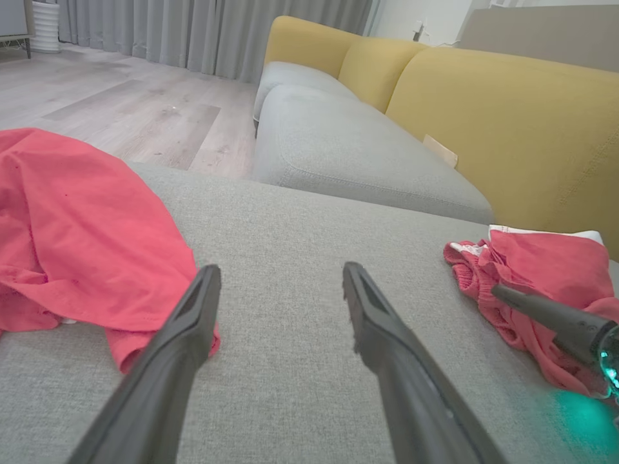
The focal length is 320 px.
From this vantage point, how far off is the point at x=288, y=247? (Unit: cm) 31.3 cm
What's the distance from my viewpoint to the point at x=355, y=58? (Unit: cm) 229.3 cm
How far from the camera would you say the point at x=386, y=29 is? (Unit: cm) 271.5 cm
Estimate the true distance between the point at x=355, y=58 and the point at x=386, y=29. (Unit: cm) 69.5 cm
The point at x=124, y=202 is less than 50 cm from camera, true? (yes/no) Yes
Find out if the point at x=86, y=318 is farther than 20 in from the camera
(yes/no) No
